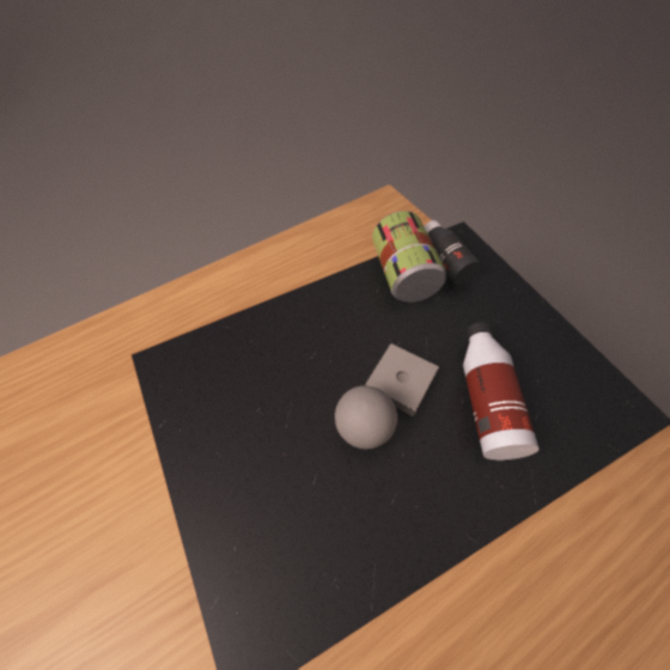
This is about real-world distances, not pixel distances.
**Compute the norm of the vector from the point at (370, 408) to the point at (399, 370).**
About 4 inches

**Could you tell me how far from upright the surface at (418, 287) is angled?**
About 0°

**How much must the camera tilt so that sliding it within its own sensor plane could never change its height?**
About 33°

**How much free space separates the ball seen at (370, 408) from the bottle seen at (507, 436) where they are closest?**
About 3 inches

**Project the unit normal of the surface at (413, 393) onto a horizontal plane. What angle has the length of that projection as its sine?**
About 0°

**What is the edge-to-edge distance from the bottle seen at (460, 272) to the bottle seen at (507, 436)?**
About 4 inches

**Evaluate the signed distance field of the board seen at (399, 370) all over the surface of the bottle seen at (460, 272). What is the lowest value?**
About 5 inches

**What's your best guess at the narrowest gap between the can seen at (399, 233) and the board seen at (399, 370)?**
About 3 inches

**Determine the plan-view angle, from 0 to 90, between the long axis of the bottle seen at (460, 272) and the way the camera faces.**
About 22°

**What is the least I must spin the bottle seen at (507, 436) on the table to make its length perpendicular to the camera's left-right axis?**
About 0°

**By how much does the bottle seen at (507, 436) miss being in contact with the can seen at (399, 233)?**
About 3 inches

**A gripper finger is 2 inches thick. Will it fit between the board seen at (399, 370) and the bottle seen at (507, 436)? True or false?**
False

